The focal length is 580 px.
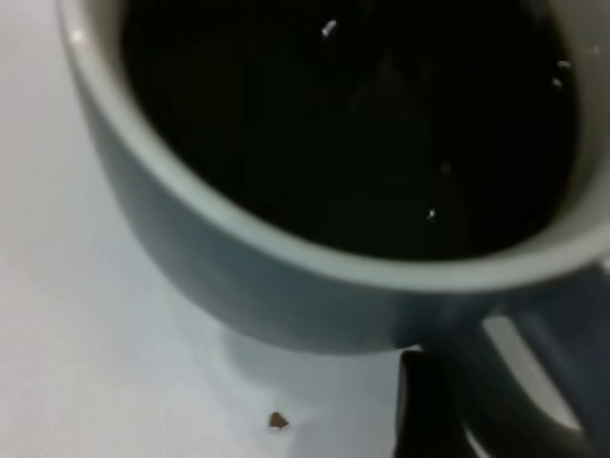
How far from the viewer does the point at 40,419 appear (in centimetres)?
14.6

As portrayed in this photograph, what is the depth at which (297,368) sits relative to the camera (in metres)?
0.155

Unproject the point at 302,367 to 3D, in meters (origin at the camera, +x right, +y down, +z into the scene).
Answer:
(0.001, 0.036, 0.155)

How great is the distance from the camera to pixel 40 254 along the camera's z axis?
0.154m

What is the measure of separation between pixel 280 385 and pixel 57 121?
0.308 feet

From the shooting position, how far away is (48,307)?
0.151m

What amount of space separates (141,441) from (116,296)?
1.47 inches

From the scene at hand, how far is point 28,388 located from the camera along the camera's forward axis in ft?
0.482

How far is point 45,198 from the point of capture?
157 millimetres

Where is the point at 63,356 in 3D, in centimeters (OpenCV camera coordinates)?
(-6.0, 3.1, 14.9)

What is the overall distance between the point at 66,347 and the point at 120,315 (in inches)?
0.61

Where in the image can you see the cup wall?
(238,277)

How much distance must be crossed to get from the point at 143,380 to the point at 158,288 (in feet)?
0.078

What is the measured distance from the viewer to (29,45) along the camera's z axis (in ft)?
0.533

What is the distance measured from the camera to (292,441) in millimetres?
152
